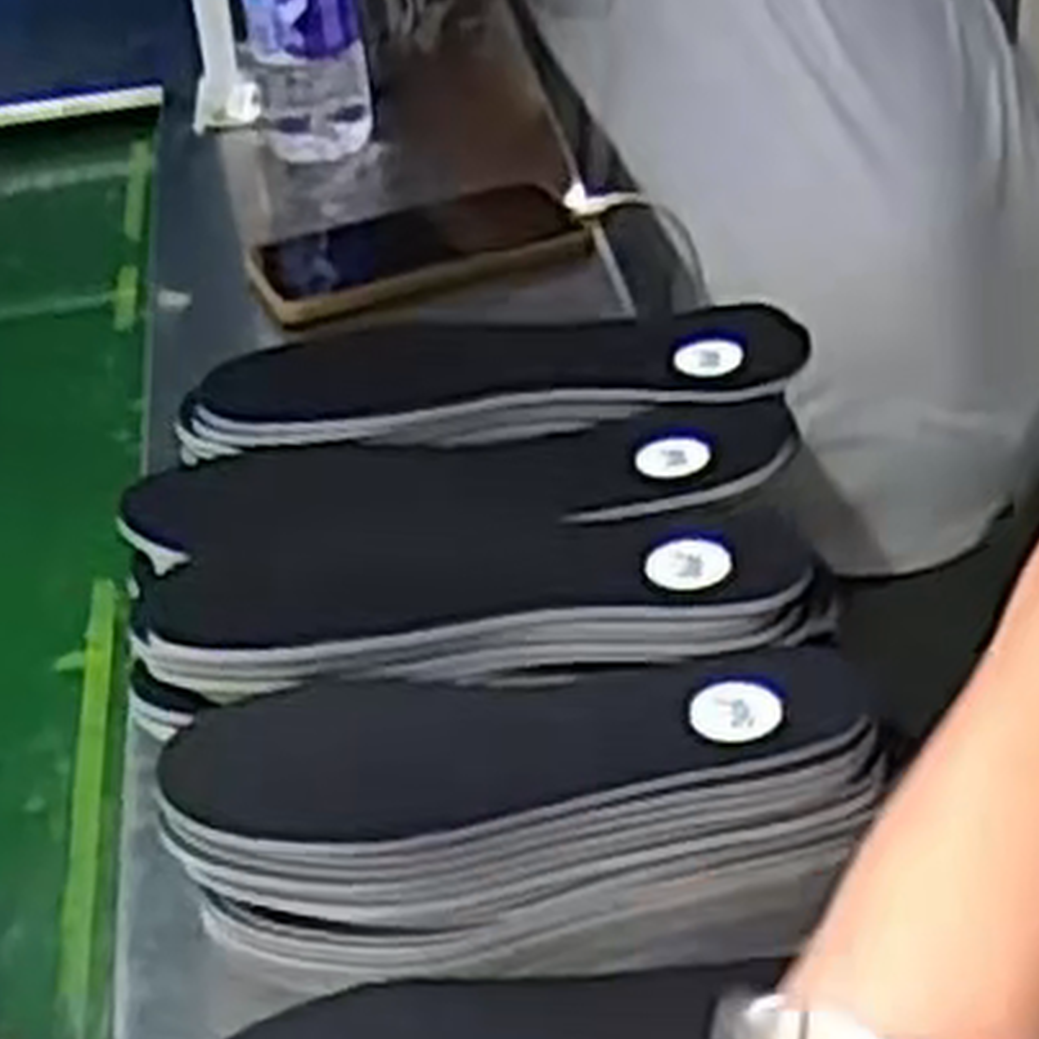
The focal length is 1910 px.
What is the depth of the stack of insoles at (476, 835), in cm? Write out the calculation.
Edges: (159, 835), (886, 788)
Actual span ≈ 23.2 cm
Apparent span = √((886 - 159)² + (835 - 788)²) = 729 px
Depth = focal length × actual span / apparent span = 1910 × 23.2 / 729 = 60.8 cm
